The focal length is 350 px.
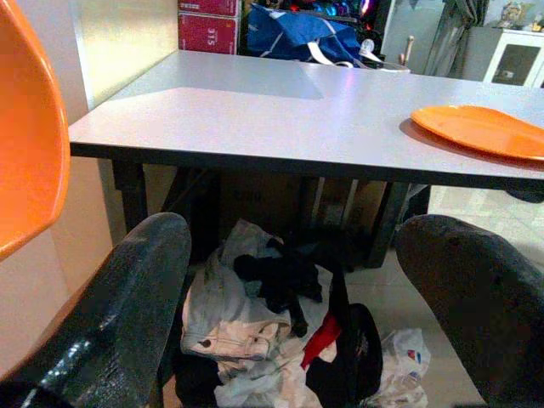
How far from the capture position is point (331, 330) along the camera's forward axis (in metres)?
0.791

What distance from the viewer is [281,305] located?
0.736 m

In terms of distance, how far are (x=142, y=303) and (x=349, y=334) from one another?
0.820 meters

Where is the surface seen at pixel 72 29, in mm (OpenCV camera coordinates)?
(-222, -195, 375)

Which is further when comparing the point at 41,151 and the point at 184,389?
the point at 184,389

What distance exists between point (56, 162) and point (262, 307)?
1.947ft

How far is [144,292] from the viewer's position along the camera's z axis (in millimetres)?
67

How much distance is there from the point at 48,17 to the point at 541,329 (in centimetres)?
47.5

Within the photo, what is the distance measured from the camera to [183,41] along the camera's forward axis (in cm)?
89.8

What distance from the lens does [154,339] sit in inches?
2.91

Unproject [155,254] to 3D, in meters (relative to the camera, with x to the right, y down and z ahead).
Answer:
(-0.025, 0.011, 0.073)

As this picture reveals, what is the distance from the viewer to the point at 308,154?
0.354 m

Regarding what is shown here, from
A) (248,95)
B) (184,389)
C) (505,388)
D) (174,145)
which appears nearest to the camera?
(505,388)

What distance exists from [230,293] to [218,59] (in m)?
0.552

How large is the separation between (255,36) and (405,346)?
997 mm

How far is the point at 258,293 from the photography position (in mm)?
758

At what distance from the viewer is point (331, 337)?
773mm

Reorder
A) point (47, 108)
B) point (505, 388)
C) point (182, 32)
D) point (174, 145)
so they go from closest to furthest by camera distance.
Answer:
point (505, 388) < point (47, 108) < point (174, 145) < point (182, 32)

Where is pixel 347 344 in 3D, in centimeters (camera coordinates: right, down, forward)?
(17.0, 31.9, 78.0)

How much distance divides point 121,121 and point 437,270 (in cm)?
38.5

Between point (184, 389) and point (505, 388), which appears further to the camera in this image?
point (184, 389)

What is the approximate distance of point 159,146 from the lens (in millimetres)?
333

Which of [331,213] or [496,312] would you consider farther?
[331,213]
